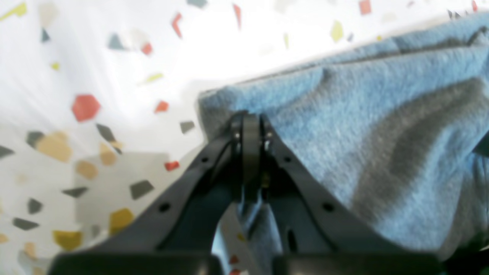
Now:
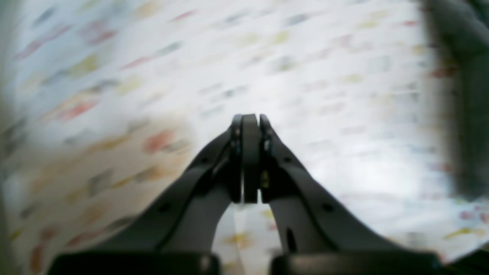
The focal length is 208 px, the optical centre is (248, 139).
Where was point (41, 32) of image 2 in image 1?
out of view
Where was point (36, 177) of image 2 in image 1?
out of view
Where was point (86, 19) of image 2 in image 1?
out of view
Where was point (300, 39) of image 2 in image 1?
hidden
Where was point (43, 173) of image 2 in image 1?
out of view
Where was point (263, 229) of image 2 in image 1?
out of view
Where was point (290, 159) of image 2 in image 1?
on the gripper
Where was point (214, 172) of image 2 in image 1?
on the gripper
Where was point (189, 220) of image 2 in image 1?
on the gripper
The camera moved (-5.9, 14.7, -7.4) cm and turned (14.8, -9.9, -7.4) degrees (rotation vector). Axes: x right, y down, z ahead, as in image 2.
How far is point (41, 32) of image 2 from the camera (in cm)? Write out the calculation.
Match in image 1: out of view, so can't triangulate
Depth ≈ 16.0 cm
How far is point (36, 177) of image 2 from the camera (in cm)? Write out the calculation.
Match in image 1: out of view, so can't triangulate
Depth ≈ 14.6 cm
